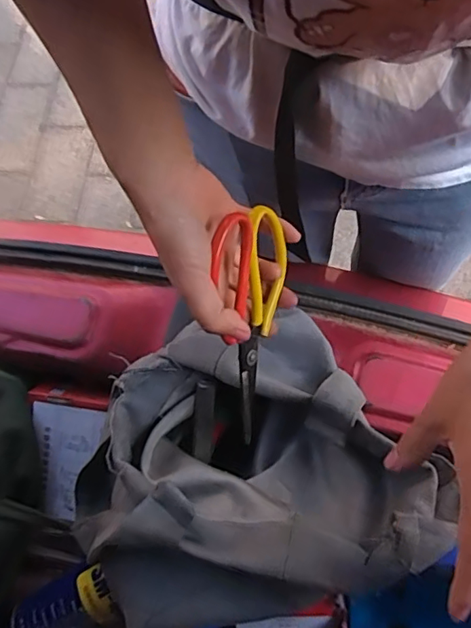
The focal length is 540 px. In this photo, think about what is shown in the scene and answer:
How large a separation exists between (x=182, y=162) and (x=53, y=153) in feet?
4.141

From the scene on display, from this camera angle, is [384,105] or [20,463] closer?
[384,105]

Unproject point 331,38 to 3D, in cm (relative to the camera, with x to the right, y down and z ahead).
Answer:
(4.5, -13.0, 24.7)

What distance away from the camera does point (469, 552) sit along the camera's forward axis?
0.269 meters

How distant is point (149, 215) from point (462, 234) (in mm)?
336

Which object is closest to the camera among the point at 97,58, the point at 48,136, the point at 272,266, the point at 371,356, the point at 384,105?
the point at 97,58

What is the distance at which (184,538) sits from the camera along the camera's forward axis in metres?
0.399

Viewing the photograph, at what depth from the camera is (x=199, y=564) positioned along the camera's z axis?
41.2 centimetres

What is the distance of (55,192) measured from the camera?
1.398 m

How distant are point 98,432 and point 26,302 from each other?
16.8 centimetres

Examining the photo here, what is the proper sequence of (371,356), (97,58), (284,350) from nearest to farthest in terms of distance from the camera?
(97,58) < (284,350) < (371,356)

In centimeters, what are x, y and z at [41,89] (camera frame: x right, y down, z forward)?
(-53.0, -61.6, 148.3)

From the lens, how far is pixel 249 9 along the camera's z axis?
24.2cm

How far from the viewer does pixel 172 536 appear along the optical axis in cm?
39.9

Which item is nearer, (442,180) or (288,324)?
(442,180)

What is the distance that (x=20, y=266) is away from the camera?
650 millimetres

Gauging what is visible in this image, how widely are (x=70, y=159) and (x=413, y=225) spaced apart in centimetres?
116.1

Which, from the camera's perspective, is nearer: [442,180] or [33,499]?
[442,180]

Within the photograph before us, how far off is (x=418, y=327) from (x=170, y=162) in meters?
0.371

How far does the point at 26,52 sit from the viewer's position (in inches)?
61.16

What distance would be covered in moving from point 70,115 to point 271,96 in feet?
4.043

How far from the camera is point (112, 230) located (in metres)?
1.302

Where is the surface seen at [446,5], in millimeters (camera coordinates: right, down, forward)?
(84, -123, 205)
